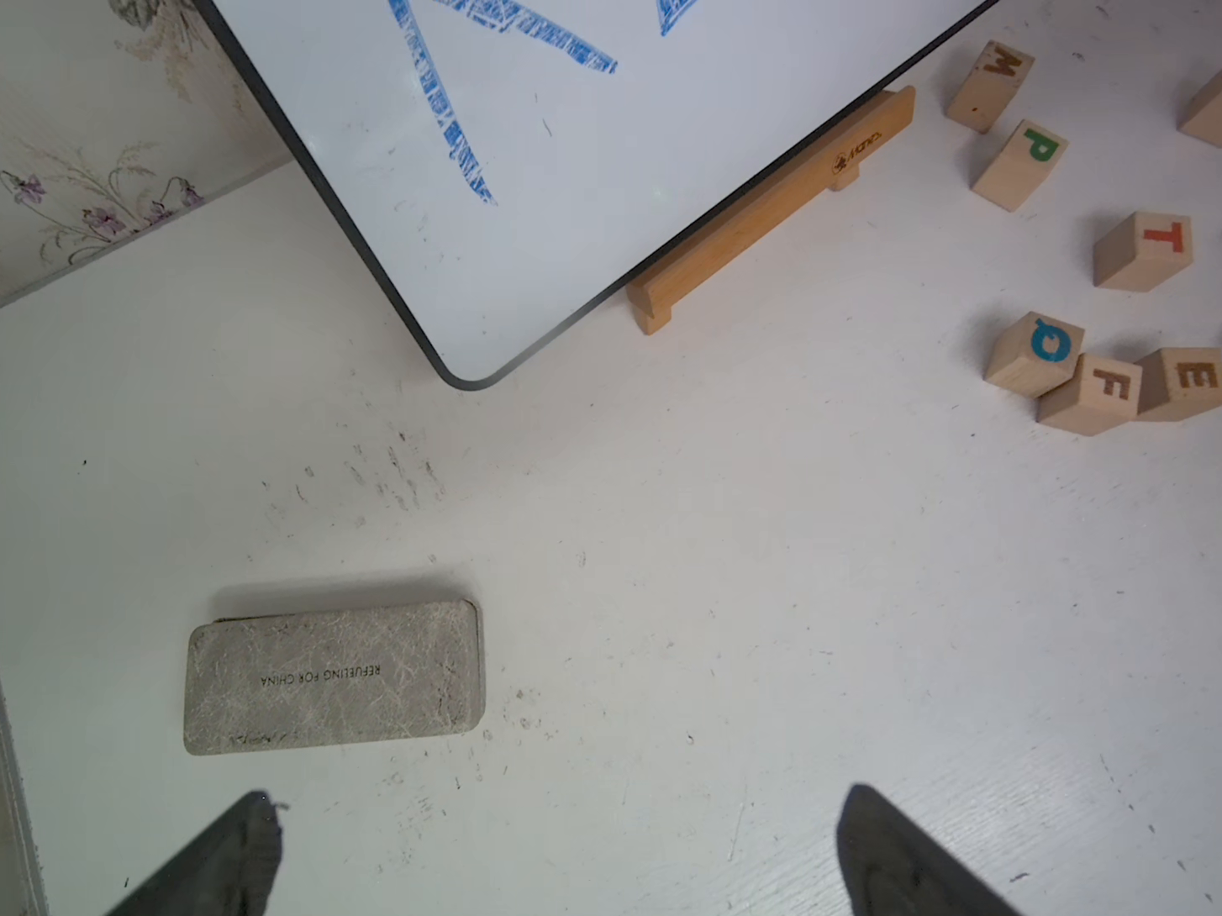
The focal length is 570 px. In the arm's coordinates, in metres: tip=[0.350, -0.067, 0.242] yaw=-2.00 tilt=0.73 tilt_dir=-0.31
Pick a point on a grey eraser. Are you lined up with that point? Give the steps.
Grey eraser: at (333, 676)
Spot straight below the gripper: (608, 700)
Error right in the picture ≈ -0.146 m
Error up in the picture ≈ 0.014 m
Picture right, in the arm's axes = (cos(yaw), sin(yaw)) = (cos(-2.00), sin(-2.00)) = (-0.416, -0.909)
Picture up, in the arm's axes = (-sin(yaw), cos(yaw)) = (0.909, -0.416)
Move = error right × picture right + error up × picture up = -0.146 × (-0.416, -0.909) + 0.014 × (0.909, -0.416) = (0.073, 0.127) m
Goal = tip + move = (0.350, -0.067) + (0.073, 0.127) = (0.423, 0.060) m
Length of the move = √(0.073² + 0.127²) = 0.146 m
Lined up (within 0.02 m)? 0.146 ≥ 0.02, so no
